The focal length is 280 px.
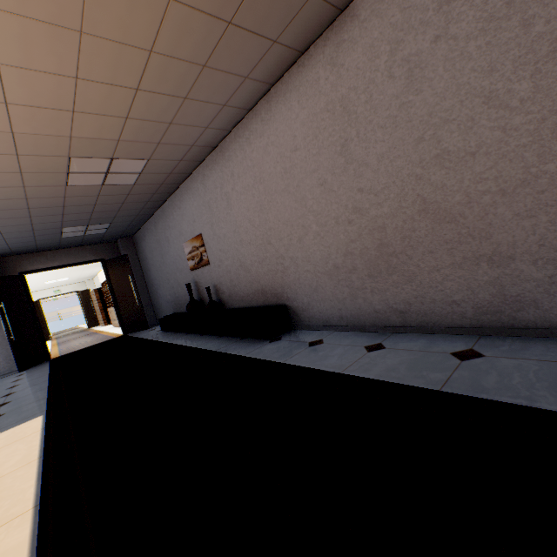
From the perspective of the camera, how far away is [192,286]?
640 cm

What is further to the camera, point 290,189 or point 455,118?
point 290,189

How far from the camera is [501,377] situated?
1.65 m

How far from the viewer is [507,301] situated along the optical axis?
2.10 metres

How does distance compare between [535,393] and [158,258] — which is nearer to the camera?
[535,393]

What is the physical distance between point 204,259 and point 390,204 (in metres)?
3.96

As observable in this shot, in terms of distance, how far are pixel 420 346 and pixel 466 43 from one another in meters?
2.24

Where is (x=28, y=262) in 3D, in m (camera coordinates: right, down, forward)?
(-6.90, -0.44, 7.68)

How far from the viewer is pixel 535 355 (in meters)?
1.78

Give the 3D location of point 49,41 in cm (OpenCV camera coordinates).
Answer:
(-169, -175, 205)

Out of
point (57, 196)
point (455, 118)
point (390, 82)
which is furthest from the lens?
point (57, 196)

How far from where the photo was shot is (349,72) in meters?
2.57

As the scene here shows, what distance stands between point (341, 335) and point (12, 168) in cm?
458

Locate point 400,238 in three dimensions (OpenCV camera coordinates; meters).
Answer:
(1.13, -0.37, 2.58)

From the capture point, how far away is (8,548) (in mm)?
1345

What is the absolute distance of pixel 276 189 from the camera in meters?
3.64

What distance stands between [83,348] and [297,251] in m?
8.01

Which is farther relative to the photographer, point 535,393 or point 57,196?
point 57,196

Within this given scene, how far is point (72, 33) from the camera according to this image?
204cm

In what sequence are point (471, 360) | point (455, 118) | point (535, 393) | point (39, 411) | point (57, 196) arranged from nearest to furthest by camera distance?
1. point (535, 393)
2. point (471, 360)
3. point (455, 118)
4. point (39, 411)
5. point (57, 196)

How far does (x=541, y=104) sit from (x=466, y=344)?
5.46 ft

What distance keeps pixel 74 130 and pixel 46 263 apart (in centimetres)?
656

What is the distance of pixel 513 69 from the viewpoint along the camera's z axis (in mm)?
1790
